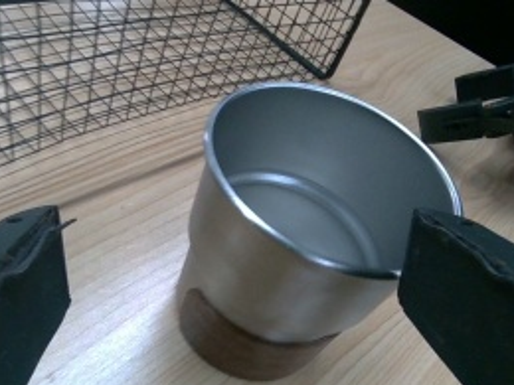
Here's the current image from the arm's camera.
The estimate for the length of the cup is 109 millimeters.
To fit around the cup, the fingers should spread 58 millimeters.
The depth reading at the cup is 171 millimeters.
